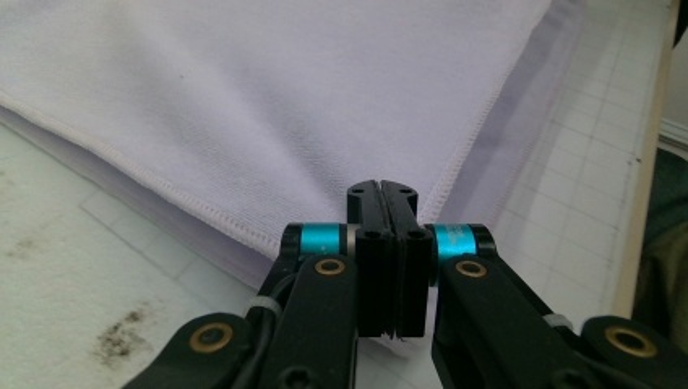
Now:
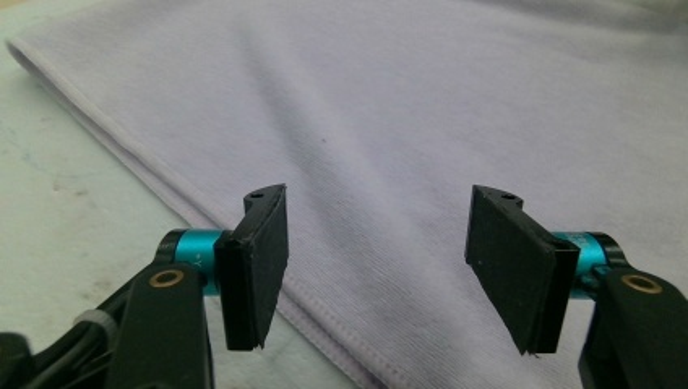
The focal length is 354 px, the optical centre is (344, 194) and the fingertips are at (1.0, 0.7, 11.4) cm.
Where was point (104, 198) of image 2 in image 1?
[22, 176]
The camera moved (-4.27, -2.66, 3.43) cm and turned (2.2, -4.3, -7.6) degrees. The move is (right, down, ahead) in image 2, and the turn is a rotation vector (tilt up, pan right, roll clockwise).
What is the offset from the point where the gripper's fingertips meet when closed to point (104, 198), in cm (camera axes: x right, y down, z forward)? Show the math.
Match in image 1: (22, 176)
Lens distortion: small
Without the rotation = (22, 176) rotated by (-2.2, 4.3, 7.6) degrees = (72, 152)
Shift in y = 152 - 198 = -46 px
Pixels from centre = 152 - 194 = -42 px
Depth = (focal length * move down - pixels from centre * move ahead) / shift = (354 * (-2.66) - (-42) * 3.43) / (-46) = (-941.64 - (-144.06)) / (-46) = -797.58 / (-46) = 17.3 cm
Right of the camera ≈ -11.9 cm
Down from the camera ≈ 0.2 cm
From the fingertips = (right, down, depth) - fingertips = (-11.9, 0.2, 17.3) - (1.0, 0.7, 11.4) = (-12.9, -0.5, 5.9) cm
Between the fingers? no
